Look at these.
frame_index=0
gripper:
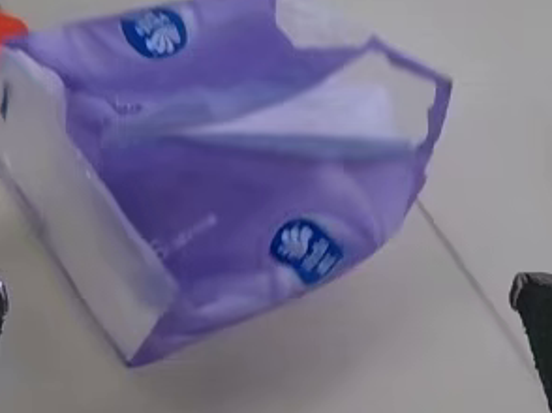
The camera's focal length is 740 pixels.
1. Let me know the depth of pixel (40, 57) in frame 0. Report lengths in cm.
21.6 cm from the camera.
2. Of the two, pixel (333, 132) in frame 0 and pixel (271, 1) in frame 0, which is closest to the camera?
That's pixel (333, 132) in frame 0.
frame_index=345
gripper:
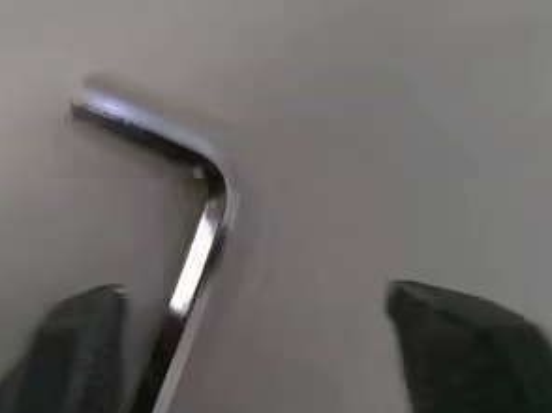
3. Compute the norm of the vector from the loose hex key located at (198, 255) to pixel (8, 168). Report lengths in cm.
It comes to 3.0 cm.
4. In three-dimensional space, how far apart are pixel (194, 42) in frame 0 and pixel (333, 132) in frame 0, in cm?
The distance is about 5.7 cm.
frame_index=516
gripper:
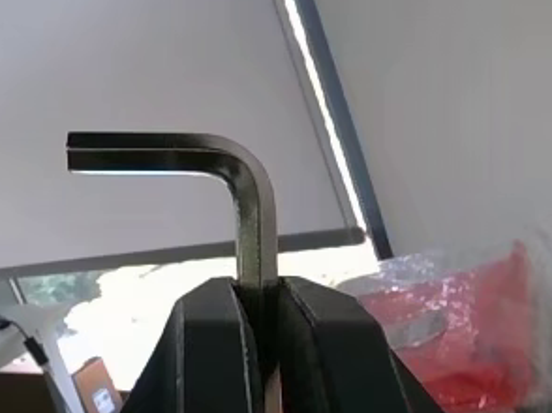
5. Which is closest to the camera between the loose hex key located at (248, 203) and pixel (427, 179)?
The loose hex key located at (248, 203) is nearer.
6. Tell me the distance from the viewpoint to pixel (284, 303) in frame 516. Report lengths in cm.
It's about 9.3 cm away.
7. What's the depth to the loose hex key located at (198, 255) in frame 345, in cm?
Maybe 10.9 cm.
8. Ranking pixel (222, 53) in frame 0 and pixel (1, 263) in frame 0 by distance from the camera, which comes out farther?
It would be pixel (222, 53) in frame 0.
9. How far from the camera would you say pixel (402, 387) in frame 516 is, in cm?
Looks like 7.4 cm.
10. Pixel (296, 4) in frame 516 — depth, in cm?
That's 99.8 cm.
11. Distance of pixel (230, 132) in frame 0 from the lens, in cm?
22.6 cm from the camera.
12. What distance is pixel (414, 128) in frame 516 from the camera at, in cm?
Close to 97.9 cm.
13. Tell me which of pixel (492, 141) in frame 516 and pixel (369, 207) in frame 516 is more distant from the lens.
pixel (369, 207) in frame 516
